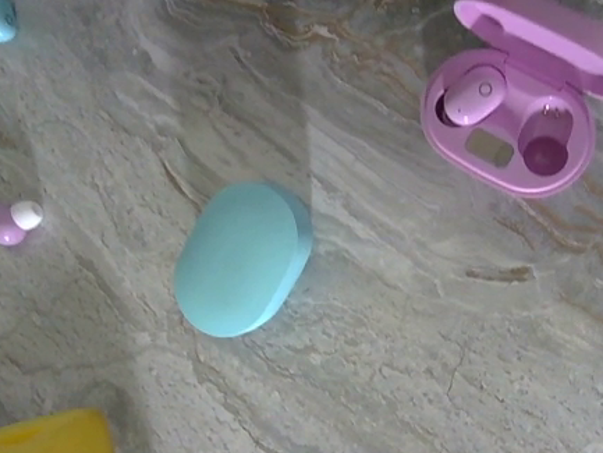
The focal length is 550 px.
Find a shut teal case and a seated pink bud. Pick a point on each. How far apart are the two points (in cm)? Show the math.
Shut teal case: pixel (244, 258), depth ≈ 19.3 cm
Seated pink bud: pixel (470, 101), depth ≈ 17.5 cm
Gap across the image ≈ 9.3 cm
Depth gap = 19.3 − 17.5 = 1.8 cm
Distance = √(gap across the image² + depth gap²) = √(9.3² + 1.8²) = 9.5 cm
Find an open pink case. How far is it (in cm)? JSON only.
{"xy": [553, 31], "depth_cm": 14.2}
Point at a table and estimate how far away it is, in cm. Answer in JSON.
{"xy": [483, 351], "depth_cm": 20.1}
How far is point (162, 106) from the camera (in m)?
0.23
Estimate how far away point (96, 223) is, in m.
0.24
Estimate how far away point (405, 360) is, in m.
0.21
